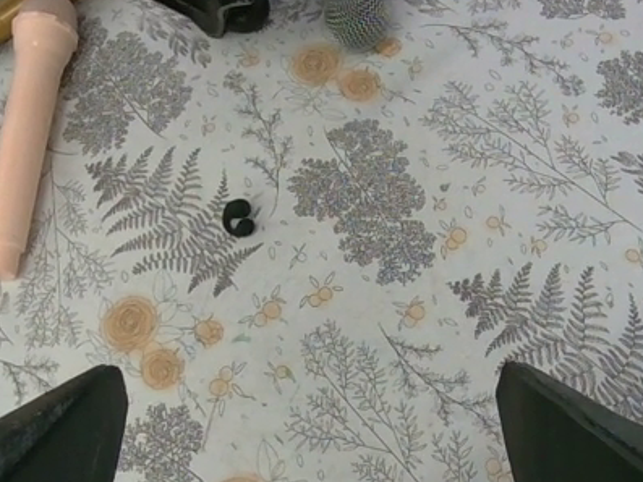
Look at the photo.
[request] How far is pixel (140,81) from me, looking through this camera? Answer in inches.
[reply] I'd say 22.1 inches.
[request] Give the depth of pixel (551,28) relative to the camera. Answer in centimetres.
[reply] Its depth is about 52.4 centimetres.
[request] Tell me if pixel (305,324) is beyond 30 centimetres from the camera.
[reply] yes
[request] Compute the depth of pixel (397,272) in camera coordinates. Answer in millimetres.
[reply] Somewhere near 460 millimetres.
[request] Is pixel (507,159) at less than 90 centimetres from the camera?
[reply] yes
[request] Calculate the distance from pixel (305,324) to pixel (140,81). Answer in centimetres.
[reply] Estimated: 24.8 centimetres.
